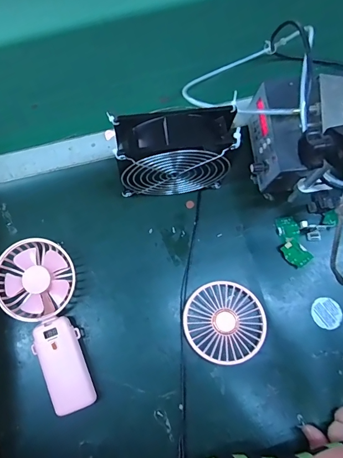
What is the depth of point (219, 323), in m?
0.391
